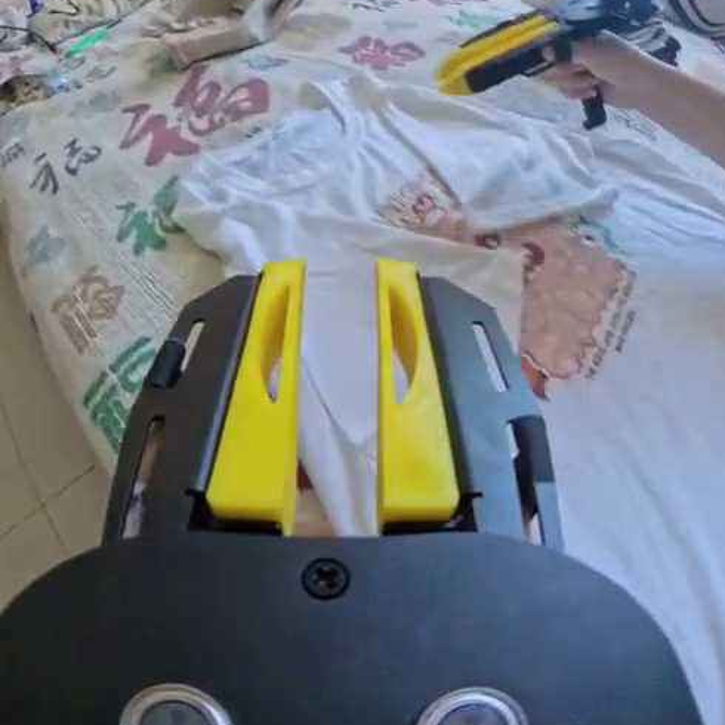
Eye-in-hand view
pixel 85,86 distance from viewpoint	513 millimeters.
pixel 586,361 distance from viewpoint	307 millimeters.
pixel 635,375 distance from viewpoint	299 millimeters.
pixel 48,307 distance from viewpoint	351 millimeters.
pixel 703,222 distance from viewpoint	377 millimeters.
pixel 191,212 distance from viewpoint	381 millimeters.
